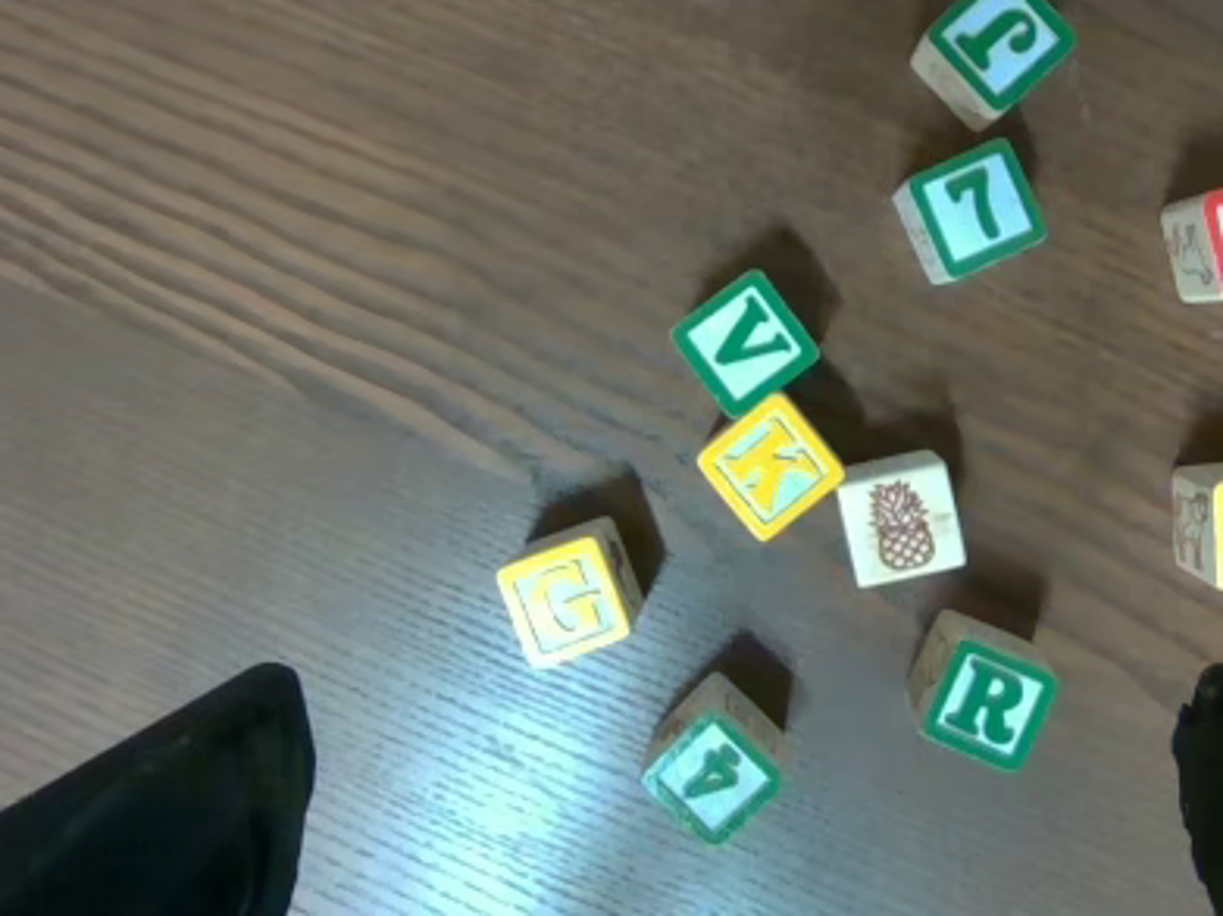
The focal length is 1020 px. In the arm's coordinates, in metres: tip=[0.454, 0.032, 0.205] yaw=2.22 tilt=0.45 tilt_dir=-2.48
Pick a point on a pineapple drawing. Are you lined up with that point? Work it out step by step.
Pineapple drawing: at (905, 548)
Where the gripper would land: (734, 486)
Gap right in the image ≈ 0.047 m
Gap up in the image ≈ -0.016 m
Image right, in the arm's axes = (cos(yaw), sin(yaw)) = (cos(2.22), sin(2.22)) = (-0.605, 0.797)
Image up, in the arm's axes = (-sin(yaw), cos(yaw)) = (-0.797, -0.605)
Move = gap right * image right + gap up * image up = 0.047 * (-0.605, 0.797) + (-0.016) * (-0.797, -0.605) = (-0.016, 0.047) m
New position = tip + move = (0.454, 0.032) + (-0.016, 0.047) = (0.438, 0.079) m
Length of the move = sqrt((-0.016)^2 + 0.047^2) = 0.050 m
Lined up (within 0.02 m)? 0.050 >= 0.02, so no
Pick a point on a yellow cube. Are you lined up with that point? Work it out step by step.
Yellow cube: at (774, 470)
Where the gripper would land: (734, 486)
Gap right in the image ≈ 0.011 m
Gap up in the image ≈ 0.004 m
Image right, in the arm's axes = (cos(yaw), sin(yaw)) = (cos(2.22), sin(2.22)) = (-0.605, 0.797)
Image up, in the arm's axes = (-sin(yaw), cos(yaw)) = (-0.797, -0.605)
Move = gap right * image right + gap up * image up = 0.011 * (-0.605, 0.797) + 0.004 * (-0.797, -0.605) = (-0.010, 0.006) m
New position = tip + move = (0.454, 0.032) + (-0.010, 0.006) = (0.444, 0.038) m
Length of the move = sqrt((-0.010)^2 + 0.006^2) = 0.012 m
Lined up (within 0.02 m)? 0.012 < 0.02, so yes
